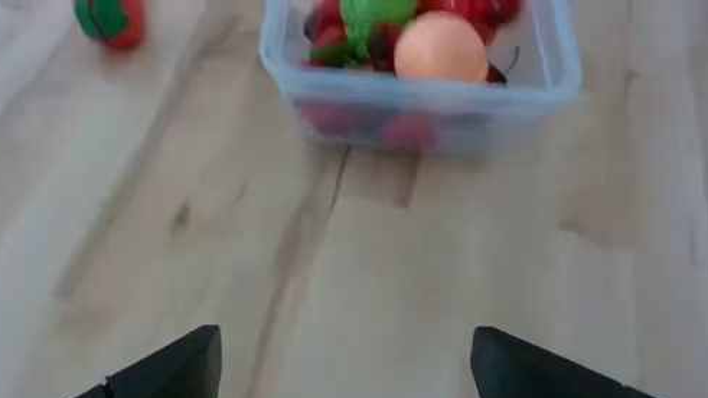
Query: How far apart are the fingertips and the red-and-green toy fruit at (120,36) (cm)? Answer in a sentence.
Result: It measures 31.3 centimetres.
Query: Ignoring left-right and up-down, how far ahead of the fingers along the tool axis is the orange ball at (440,52) (cm)? Tell me briefly.
Result: Around 18.8 centimetres forward.
Query: Gripper needs to go left or right to reach the orange ball at (440,52)? Answer in a sentence.
Result: That's right.
Query: Am I supposed to move up or down in my camera frame to point at the orange ball at (440,52)? Tell me briefly.
Result: Should be up.
